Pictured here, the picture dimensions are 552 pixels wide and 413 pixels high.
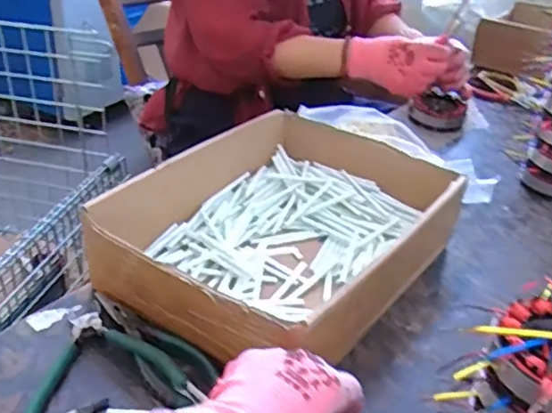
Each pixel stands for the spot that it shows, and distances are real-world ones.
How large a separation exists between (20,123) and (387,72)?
79.2cm

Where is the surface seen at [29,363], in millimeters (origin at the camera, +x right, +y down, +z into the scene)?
(-201, 128, 494)

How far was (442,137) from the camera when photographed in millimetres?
925

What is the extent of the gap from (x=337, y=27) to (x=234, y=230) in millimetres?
562

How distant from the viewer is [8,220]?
1.43 meters

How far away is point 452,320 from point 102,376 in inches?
12.47

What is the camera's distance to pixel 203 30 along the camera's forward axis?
962 millimetres

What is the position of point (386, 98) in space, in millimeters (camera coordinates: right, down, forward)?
(214, -210, 1214)

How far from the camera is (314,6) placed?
1.01 meters

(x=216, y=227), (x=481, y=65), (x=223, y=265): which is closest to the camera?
(x=223, y=265)

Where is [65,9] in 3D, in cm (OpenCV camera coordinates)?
(-63.8, -59.9, 184.4)

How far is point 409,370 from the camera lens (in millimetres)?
524

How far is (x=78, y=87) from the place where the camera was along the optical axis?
118.4 centimetres

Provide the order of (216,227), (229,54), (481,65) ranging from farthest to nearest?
1. (481,65)
2. (229,54)
3. (216,227)

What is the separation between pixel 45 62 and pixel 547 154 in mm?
872

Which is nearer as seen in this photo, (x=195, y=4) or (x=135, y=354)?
(x=135, y=354)

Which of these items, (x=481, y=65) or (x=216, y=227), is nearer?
(x=216, y=227)

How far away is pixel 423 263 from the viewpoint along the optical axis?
0.62 metres

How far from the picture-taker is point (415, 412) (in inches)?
19.15

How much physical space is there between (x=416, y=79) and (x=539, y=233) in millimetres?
284

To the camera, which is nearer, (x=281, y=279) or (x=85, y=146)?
(x=281, y=279)

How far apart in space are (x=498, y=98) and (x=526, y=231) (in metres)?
0.37

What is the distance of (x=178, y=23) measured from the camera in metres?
1.01
